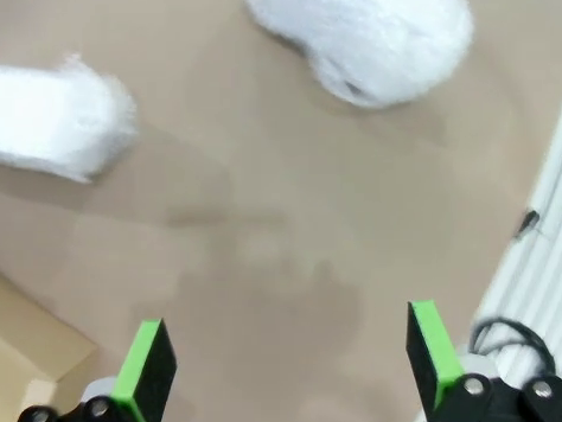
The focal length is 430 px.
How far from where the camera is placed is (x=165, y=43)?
0.31 meters

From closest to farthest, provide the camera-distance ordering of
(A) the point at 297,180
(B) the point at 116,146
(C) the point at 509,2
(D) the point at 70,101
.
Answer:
1. (D) the point at 70,101
2. (B) the point at 116,146
3. (A) the point at 297,180
4. (C) the point at 509,2

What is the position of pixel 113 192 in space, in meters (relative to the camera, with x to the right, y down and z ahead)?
(-0.121, -0.013, 0.295)

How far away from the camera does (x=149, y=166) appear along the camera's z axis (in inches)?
11.78

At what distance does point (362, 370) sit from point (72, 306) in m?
0.22

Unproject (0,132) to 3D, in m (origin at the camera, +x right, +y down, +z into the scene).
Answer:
(-0.165, -0.045, 0.214)

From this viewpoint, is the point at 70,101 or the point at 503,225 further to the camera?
the point at 503,225

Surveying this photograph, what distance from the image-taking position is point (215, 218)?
300 millimetres

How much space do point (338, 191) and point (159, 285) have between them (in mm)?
144

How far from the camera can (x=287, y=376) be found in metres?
0.30

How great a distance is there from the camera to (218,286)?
0.30m

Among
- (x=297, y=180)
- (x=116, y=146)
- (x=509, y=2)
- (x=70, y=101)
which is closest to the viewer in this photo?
(x=70, y=101)

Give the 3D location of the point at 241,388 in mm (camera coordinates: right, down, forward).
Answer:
(-29, 128, 292)

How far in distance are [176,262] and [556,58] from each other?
15.28 inches

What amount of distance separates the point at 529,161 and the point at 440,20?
0.16 meters

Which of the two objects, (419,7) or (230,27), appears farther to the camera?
(230,27)

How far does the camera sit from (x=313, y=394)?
0.30 meters

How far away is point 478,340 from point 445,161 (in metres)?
0.24

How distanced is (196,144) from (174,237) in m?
0.07

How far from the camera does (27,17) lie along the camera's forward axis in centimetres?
29.9

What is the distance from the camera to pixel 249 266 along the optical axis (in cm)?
30.0

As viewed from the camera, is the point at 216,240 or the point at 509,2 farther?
the point at 509,2

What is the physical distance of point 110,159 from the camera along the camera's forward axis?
0.29 metres
